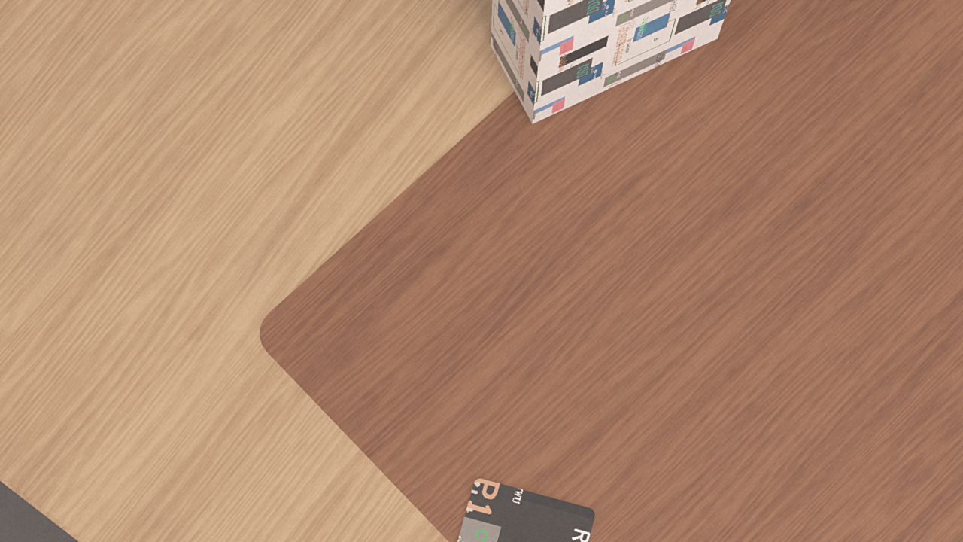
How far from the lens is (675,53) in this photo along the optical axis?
80.5cm

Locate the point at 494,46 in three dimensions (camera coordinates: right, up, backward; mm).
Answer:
(6, 103, -803)

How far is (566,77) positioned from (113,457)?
257mm

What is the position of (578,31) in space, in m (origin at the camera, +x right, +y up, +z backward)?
(0.040, 0.099, -0.721)

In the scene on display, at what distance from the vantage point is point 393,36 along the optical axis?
0.813 metres

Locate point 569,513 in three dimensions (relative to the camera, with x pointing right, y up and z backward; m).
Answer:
(0.038, -0.104, -0.750)

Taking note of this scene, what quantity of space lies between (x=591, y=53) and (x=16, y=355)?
0.285 meters

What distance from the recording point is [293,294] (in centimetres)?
77.7

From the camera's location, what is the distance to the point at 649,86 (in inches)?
31.77

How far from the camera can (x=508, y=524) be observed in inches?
29.48

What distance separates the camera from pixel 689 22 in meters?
0.774

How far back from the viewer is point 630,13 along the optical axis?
73.0 cm

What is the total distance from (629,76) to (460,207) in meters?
0.099

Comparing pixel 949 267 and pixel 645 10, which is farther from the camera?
pixel 949 267

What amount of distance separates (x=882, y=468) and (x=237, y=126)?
326 millimetres

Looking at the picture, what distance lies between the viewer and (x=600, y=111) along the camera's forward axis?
80.3cm

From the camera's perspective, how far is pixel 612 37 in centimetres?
74.6

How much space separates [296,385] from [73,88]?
6.91 inches

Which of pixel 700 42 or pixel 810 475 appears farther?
pixel 700 42

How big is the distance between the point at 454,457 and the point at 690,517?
10.5 cm

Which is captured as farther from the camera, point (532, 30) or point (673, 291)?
point (673, 291)
